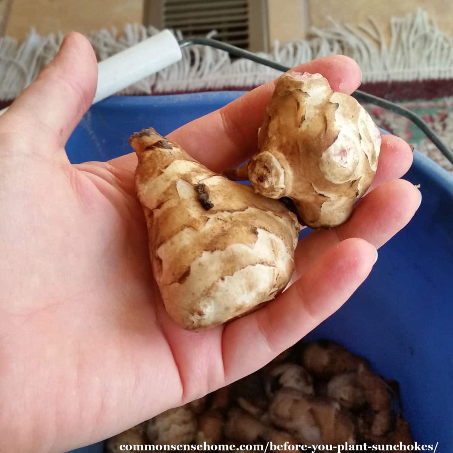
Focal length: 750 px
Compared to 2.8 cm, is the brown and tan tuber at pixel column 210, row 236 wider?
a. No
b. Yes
b. Yes
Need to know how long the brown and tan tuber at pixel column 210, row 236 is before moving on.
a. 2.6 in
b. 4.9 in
a. 2.6 in
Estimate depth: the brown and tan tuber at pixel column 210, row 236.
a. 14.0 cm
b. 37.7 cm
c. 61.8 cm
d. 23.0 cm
d. 23.0 cm
